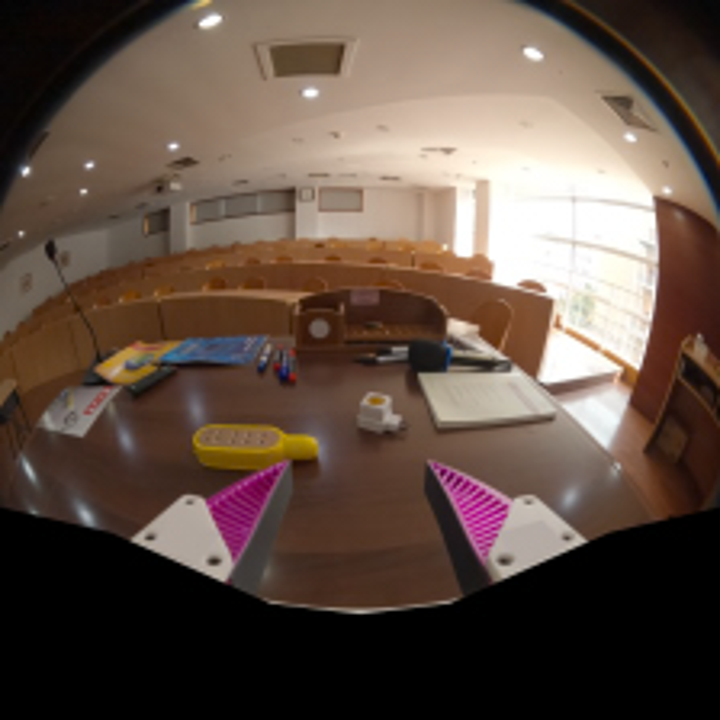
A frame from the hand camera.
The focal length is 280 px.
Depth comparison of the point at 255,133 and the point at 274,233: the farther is the point at 274,233.
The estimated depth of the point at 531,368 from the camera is 7.7 ft.
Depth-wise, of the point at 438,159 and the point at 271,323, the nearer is the point at 271,323.
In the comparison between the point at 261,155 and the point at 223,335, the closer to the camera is the point at 223,335.
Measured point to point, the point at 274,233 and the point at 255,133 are 15.2 ft apart.
